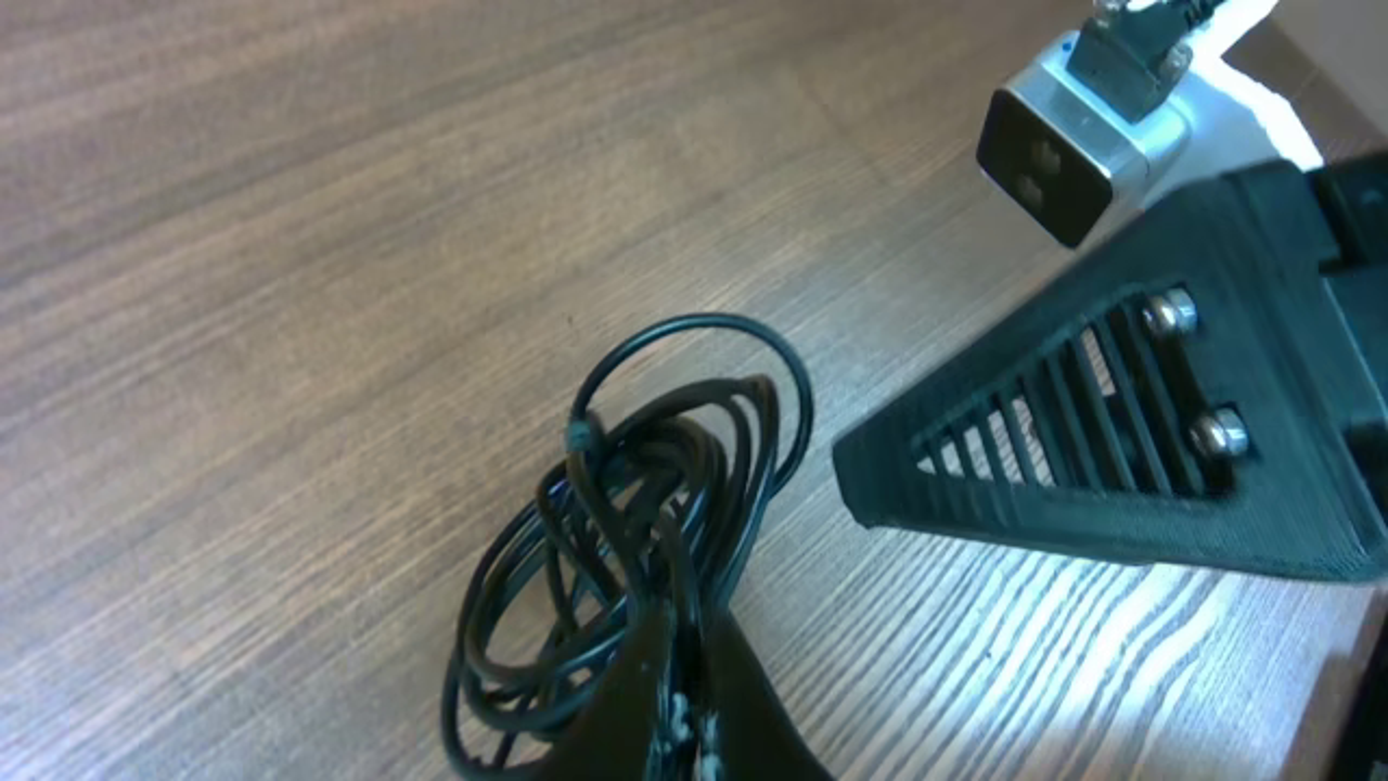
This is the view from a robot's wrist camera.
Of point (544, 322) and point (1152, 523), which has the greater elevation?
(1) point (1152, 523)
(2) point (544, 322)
1
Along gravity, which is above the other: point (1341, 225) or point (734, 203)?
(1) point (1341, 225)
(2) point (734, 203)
1
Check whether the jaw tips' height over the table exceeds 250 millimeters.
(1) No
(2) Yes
1
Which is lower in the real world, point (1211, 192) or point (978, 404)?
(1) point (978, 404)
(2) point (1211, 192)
1
